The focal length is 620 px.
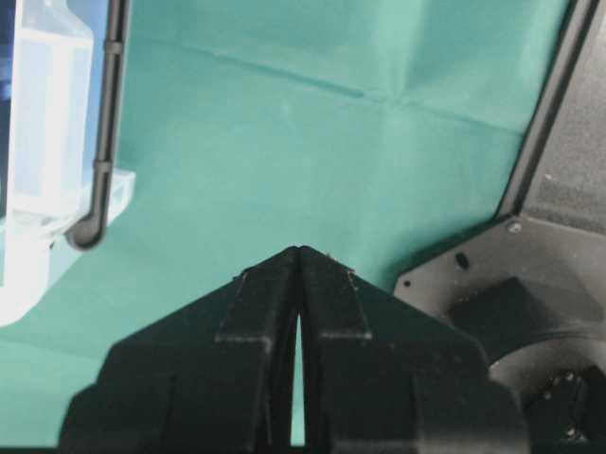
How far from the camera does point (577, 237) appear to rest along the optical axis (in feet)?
1.293

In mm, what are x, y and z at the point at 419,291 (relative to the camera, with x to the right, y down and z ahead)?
(81, 37, 413)

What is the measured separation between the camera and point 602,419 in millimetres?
339

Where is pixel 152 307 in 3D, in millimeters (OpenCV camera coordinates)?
(-106, 52, 447)

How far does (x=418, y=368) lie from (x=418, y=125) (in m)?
0.332

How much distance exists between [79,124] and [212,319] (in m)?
0.181

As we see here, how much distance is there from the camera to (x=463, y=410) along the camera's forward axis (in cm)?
7.8

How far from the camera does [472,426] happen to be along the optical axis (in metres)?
0.078

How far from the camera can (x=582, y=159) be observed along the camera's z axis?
395 mm

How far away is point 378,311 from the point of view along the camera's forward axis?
103mm

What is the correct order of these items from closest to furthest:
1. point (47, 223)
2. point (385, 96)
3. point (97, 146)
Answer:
point (47, 223)
point (97, 146)
point (385, 96)

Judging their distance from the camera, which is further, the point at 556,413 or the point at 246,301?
the point at 556,413

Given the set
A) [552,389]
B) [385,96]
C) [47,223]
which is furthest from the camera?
[385,96]

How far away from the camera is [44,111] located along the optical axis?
24.2 centimetres

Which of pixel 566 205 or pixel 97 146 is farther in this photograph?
pixel 566 205

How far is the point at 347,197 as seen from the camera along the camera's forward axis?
414mm

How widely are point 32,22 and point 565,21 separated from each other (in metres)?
0.299

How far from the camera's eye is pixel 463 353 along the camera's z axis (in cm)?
8.6

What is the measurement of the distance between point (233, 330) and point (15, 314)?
213mm

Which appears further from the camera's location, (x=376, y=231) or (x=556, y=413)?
(x=376, y=231)

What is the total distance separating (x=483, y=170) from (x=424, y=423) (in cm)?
34.8

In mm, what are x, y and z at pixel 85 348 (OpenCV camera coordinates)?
(-160, 84, 461)

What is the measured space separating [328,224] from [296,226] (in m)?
0.021
